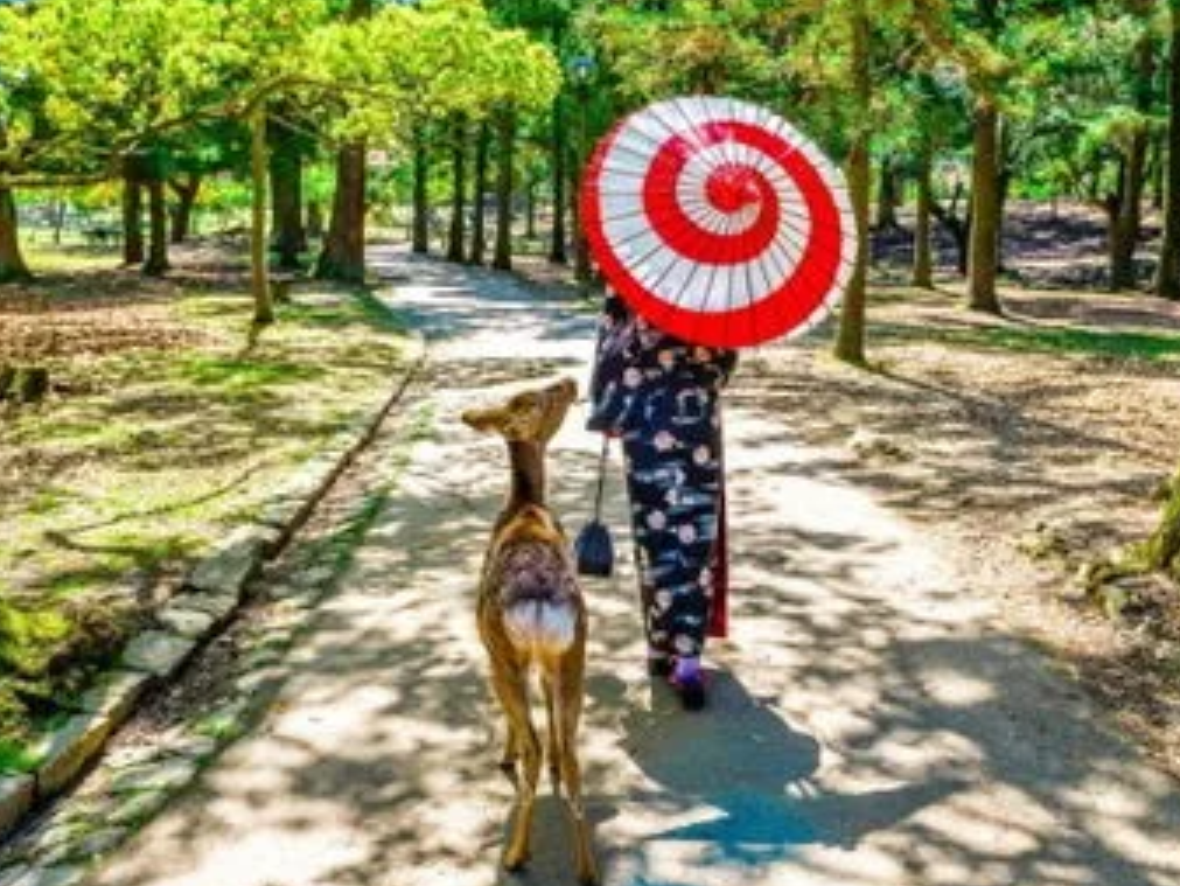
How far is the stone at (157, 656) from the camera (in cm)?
572.7
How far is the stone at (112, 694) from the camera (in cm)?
523.0
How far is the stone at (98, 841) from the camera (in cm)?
420.3
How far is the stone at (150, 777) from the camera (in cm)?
468.8
